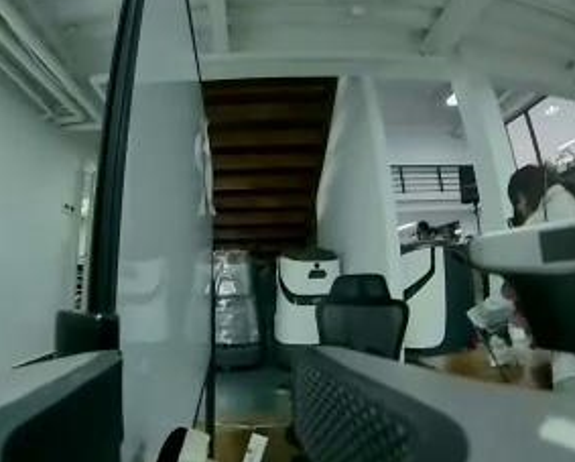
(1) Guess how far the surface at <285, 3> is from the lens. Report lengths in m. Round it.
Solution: 1.73 meters
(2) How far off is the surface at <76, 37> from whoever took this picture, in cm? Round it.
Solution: 160 centimeters
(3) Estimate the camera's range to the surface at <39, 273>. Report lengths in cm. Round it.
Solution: 207 centimeters
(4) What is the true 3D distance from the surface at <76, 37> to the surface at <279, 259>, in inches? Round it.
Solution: 100 inches
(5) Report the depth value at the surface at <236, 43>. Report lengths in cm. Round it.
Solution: 194 centimeters
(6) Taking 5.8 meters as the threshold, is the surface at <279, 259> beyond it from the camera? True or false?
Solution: False
